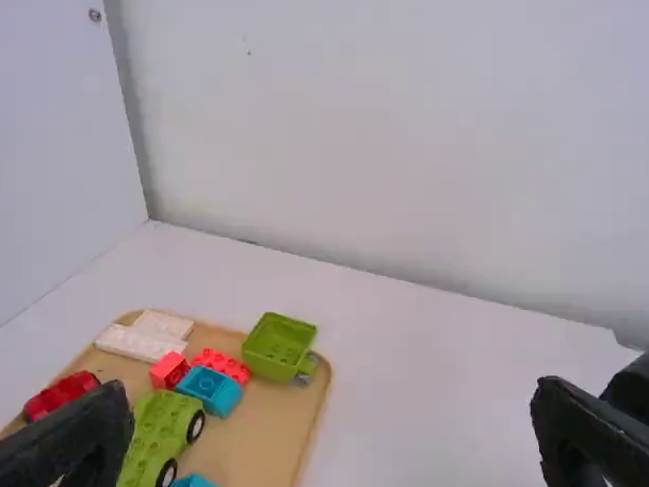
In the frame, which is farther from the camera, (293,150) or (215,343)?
(293,150)

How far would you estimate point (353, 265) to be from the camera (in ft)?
2.143

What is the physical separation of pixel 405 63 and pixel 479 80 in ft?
0.282

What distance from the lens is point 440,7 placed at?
17.49 inches

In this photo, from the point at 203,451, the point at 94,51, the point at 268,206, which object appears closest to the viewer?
the point at 203,451

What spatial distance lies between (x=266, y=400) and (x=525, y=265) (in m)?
0.385

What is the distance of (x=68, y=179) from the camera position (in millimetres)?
529

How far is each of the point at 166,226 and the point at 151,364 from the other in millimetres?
298

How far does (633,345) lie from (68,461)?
68.2cm

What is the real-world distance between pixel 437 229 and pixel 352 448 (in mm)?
314

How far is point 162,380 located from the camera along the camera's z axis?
404mm

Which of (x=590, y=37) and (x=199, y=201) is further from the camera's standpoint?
(x=199, y=201)

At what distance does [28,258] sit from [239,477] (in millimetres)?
363

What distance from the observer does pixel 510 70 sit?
17.87 inches

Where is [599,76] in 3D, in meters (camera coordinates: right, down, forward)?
(0.288, -0.175, 0.430)

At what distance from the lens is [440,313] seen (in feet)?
1.801

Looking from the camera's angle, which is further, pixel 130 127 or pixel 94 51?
pixel 130 127

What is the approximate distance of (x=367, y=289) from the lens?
1.917ft

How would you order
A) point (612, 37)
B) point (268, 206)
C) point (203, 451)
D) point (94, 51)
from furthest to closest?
point (268, 206) > point (94, 51) > point (612, 37) > point (203, 451)

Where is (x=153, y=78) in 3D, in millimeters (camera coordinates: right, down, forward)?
(-242, -234, 594)

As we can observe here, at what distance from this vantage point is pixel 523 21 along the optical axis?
42.7cm

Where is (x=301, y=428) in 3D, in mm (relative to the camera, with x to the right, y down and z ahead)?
(-23, 179, 397)

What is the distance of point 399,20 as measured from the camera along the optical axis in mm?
463
